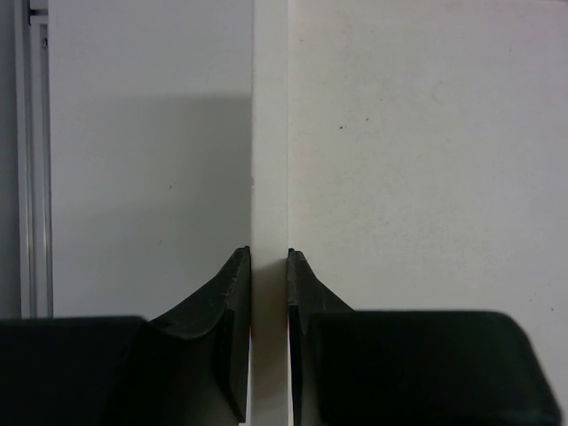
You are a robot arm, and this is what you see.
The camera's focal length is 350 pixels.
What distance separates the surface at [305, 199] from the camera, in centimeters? Around 17.2 cm.
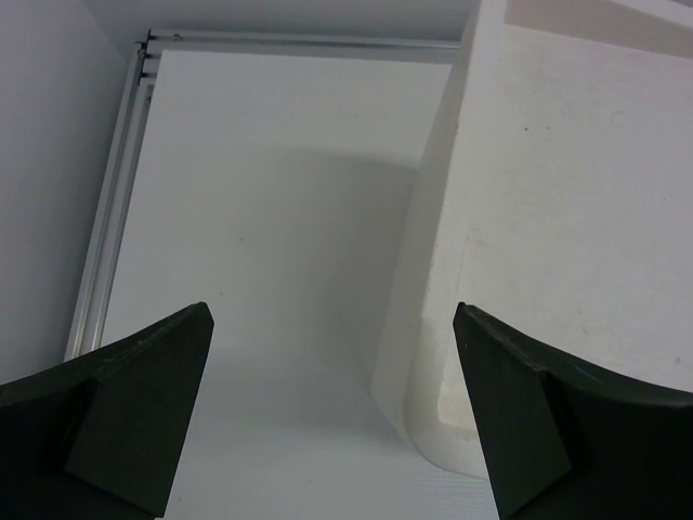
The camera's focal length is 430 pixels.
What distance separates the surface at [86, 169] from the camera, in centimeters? Around 56.9 cm.
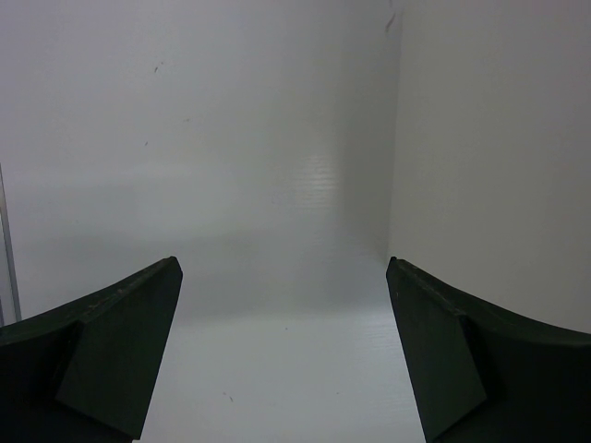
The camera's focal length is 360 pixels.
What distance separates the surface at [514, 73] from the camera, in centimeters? Around 34.0 cm.
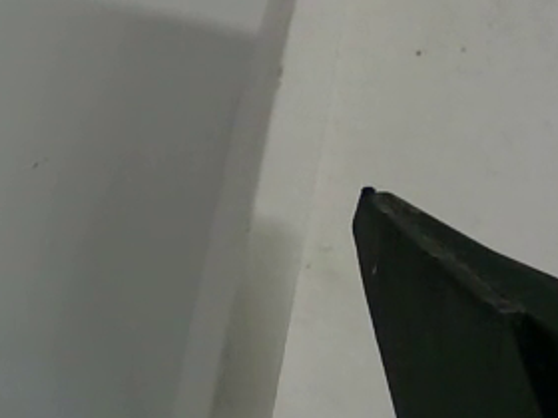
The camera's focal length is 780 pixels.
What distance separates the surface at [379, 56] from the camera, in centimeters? Around 24.1 cm.
